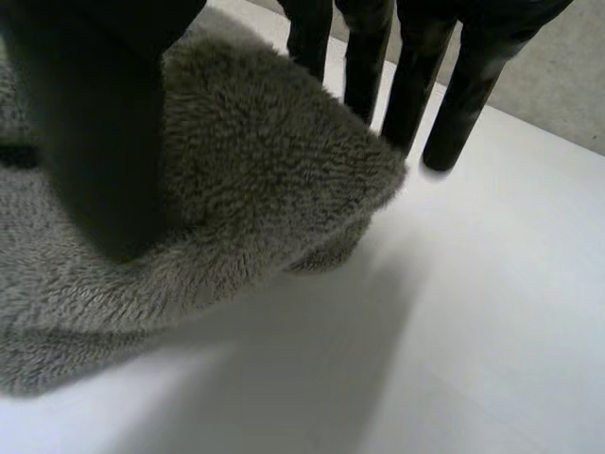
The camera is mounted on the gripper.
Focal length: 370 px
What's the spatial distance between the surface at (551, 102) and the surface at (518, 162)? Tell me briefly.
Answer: I'd say 0.204 metres.
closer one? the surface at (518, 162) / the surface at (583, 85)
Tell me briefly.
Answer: The surface at (518, 162) is the nearer one.
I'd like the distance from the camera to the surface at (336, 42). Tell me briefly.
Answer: 0.639 metres from the camera.
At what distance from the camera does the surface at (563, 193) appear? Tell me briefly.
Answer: It's 0.396 metres away.
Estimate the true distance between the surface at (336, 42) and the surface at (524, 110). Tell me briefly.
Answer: Around 0.323 metres.
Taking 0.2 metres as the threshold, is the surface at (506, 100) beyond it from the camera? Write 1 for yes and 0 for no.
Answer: 1
